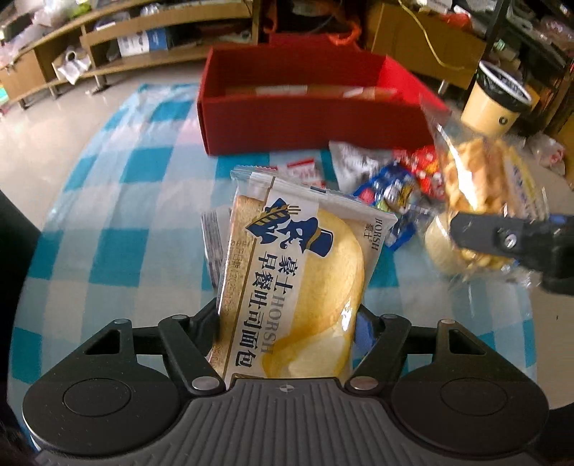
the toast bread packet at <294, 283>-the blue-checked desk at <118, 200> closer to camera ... toast bread packet
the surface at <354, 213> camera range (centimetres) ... 14
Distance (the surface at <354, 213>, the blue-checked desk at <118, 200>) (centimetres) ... 23
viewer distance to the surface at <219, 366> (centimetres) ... 12
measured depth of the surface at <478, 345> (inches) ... 3
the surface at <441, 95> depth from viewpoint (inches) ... 35
